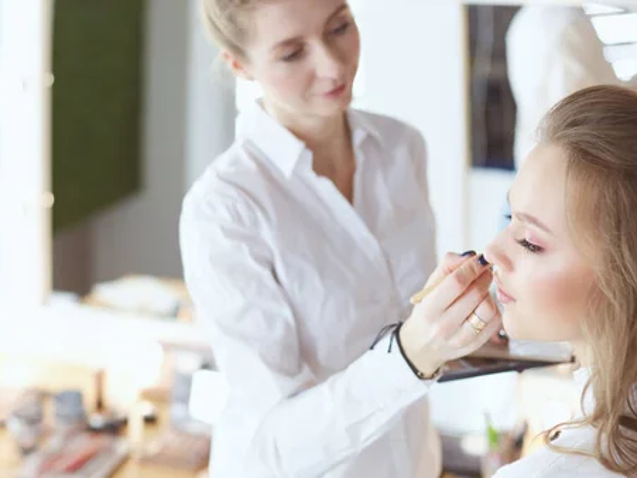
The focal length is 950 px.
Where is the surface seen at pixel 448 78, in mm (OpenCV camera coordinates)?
(242, -298, 1765)

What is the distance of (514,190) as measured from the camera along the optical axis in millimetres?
1001

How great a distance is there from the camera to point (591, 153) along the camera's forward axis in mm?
934

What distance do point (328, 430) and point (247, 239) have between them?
0.27 meters

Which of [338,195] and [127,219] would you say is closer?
[338,195]

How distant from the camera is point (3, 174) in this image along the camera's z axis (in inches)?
84.1

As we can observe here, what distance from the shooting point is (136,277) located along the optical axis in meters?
2.06

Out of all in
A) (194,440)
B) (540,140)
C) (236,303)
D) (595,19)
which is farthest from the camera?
(194,440)

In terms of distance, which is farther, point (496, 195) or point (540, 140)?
point (496, 195)

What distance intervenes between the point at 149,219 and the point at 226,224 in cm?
84

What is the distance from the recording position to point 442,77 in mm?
1769

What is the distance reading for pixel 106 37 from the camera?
6.57 feet

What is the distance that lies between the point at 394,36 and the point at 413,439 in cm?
79

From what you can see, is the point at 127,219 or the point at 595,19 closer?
the point at 595,19

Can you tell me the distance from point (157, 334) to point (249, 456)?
892 millimetres

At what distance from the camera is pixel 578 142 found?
0.95 metres

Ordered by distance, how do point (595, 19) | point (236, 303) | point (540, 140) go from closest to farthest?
point (540, 140) → point (236, 303) → point (595, 19)

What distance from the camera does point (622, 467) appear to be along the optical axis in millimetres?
907

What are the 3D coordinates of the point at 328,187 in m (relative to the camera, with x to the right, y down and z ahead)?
(0.01, -0.07, 1.31)

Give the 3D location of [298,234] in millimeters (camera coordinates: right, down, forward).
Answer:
(-27, -7, 1278)

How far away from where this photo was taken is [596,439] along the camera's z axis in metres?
0.93

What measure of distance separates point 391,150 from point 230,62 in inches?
11.2

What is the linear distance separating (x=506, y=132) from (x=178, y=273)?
0.75m
